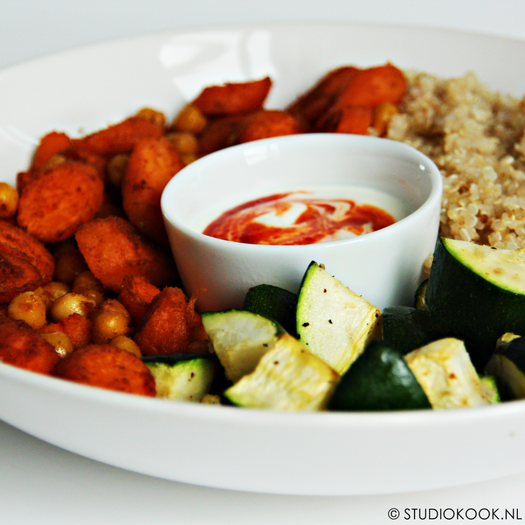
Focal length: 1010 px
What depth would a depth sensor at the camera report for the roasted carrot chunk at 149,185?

Roughly 11.0 in from the viewpoint.

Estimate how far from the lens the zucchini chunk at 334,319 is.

8.9 in.

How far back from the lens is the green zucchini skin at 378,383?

About 7.7 in.

